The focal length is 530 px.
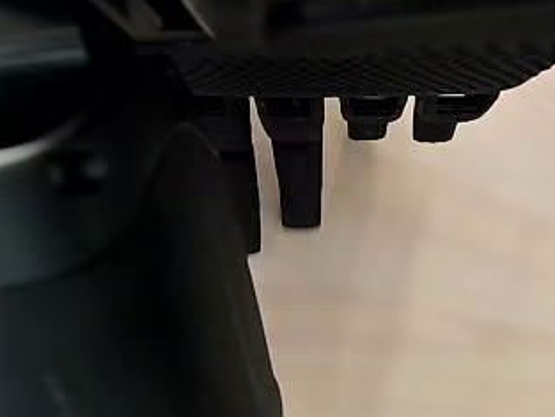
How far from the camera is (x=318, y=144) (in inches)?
7.58

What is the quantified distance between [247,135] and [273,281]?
0.070 m

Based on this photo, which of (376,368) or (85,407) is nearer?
(85,407)

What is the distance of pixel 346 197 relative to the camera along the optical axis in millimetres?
212

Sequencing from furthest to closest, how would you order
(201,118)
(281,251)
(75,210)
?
1. (281,251)
2. (201,118)
3. (75,210)

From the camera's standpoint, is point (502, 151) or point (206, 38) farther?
point (502, 151)

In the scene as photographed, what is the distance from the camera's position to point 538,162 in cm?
25.3

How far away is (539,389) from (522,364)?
0.024m

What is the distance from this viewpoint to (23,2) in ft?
0.166

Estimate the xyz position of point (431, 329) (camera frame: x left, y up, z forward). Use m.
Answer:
(-0.072, -0.056, 0.239)

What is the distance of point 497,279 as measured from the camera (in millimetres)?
251

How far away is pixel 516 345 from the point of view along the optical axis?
0.262 meters

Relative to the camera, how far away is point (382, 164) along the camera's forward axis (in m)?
0.218

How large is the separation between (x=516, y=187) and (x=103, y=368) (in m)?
0.239

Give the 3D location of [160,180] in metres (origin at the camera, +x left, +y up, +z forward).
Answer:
(0.011, 0.003, 0.054)

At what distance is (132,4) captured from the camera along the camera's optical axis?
5.3 cm

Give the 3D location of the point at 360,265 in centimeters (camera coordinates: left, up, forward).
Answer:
(-3.5, -2.3, 21.9)

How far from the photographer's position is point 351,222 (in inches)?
8.46

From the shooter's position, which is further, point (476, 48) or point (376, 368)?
point (376, 368)

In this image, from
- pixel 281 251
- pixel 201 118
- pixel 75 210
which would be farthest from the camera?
pixel 281 251

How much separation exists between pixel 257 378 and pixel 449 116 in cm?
10.0

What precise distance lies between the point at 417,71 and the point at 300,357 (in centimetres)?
16.2
